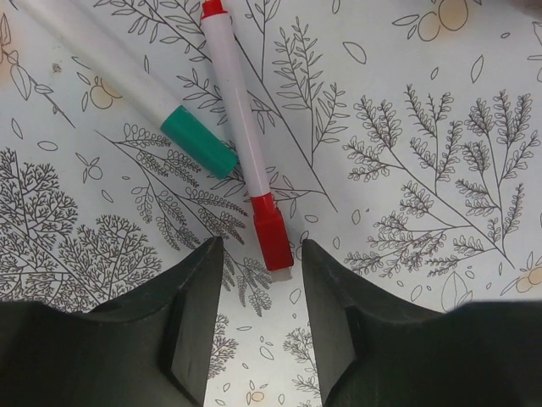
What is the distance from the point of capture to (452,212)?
15.4 cm

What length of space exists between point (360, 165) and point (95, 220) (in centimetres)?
11.7

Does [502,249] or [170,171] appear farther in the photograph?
[502,249]

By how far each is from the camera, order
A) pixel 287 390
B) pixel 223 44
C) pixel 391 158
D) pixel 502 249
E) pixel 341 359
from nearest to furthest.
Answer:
pixel 341 359
pixel 223 44
pixel 391 158
pixel 502 249
pixel 287 390

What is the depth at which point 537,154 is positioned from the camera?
0.147 meters

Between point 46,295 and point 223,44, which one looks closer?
point 223,44

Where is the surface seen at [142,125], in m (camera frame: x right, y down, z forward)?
(-0.048, -0.032, 0.131)

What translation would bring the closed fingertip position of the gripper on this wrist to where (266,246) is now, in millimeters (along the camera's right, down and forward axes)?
(2, -1, -6)

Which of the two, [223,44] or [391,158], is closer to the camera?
[223,44]

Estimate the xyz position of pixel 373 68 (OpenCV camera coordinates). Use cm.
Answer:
(4.3, -5.4, 12.9)

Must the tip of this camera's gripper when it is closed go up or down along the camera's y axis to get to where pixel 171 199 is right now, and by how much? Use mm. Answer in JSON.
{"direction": "up", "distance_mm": 21}

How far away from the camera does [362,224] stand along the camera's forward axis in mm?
153

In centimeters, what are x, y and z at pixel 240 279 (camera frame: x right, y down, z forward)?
(-1.2, 3.5, 15.9)

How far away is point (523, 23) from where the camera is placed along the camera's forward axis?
12.7 cm

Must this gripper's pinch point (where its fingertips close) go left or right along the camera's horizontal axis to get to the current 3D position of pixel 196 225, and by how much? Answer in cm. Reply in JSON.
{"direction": "left", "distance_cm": 2.9}

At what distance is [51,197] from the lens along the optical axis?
13.8 centimetres

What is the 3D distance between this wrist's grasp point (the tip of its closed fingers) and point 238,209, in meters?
0.020

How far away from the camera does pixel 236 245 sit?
0.500ft

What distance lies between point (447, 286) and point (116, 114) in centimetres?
17.5

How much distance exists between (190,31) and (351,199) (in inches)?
3.68

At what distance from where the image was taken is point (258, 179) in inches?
5.23

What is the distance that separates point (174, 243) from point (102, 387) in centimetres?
10.6

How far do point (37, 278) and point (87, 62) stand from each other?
0.328 ft

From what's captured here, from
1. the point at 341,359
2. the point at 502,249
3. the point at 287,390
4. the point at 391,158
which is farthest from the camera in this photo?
the point at 287,390

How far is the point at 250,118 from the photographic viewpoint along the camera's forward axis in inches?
4.99

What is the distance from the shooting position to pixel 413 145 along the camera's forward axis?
0.141 metres

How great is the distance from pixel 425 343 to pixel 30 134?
0.149 m
